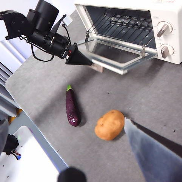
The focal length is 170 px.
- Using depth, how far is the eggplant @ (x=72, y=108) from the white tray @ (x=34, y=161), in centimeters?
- 21.2 cm
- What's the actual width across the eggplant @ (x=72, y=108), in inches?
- 1.6 in
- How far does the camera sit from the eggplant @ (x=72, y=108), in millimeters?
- 564 mm
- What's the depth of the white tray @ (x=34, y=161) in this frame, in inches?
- 22.0 in
